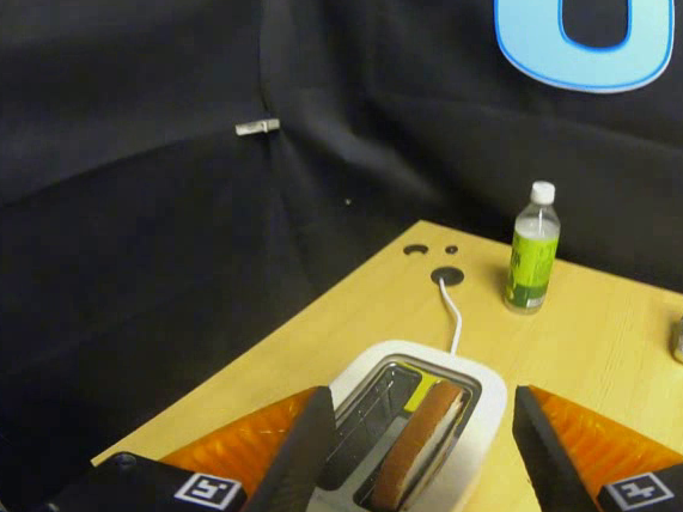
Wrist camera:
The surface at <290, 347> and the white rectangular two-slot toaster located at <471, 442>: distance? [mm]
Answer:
About 358 mm.
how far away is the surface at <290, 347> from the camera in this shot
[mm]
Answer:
It's about 534 mm away.
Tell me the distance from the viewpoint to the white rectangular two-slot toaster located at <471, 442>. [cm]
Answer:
Depth: 20.9 cm.
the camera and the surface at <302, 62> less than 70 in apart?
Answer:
Yes.
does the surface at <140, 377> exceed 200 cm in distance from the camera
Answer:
No.
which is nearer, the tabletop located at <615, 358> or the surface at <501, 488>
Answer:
The surface at <501, 488> is closer to the camera.
